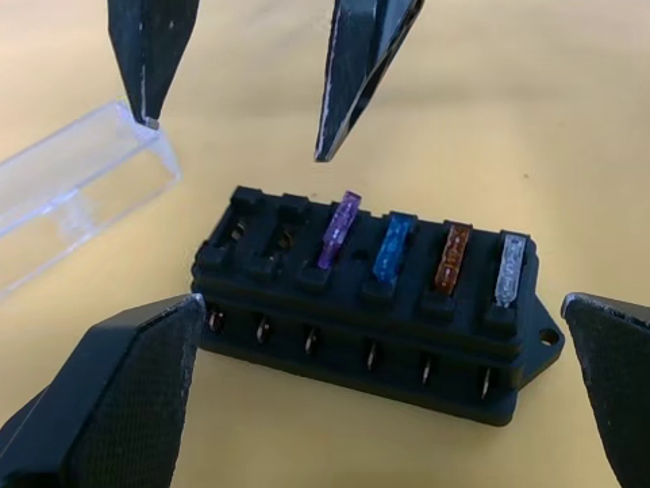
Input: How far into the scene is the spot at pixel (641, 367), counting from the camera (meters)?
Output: That's 0.077 meters.
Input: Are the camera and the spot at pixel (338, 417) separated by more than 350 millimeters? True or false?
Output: false
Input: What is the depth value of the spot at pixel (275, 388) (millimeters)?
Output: Roughly 158 millimeters from the viewpoint.
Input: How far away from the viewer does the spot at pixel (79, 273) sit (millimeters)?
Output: The spot at pixel (79, 273) sits about 183 millimeters away.
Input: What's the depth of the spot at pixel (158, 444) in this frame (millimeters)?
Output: I'd estimate 78 millimeters.
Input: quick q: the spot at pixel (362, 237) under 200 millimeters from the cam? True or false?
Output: true
